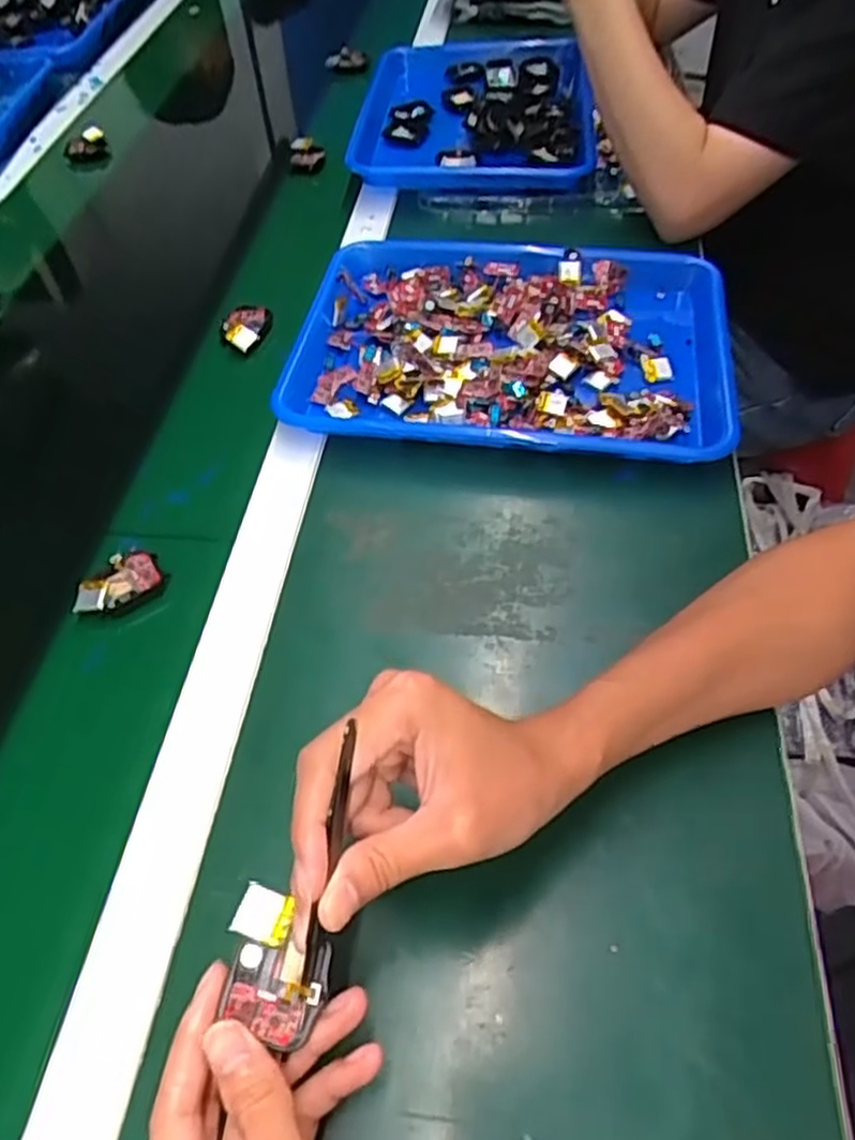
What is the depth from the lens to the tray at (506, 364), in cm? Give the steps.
Opposite edges: (296, 340), (735, 372)
True size parallel to the image plane ≈ 35.3 cm
Apparent size = √((735 − 296)² + (372 − 340)²) = 440 px
Focal length ≈ 780 px
Distance from the camera = focal length × true size / apparent size = 780 × 35.3 / 440 = 62.6 cm
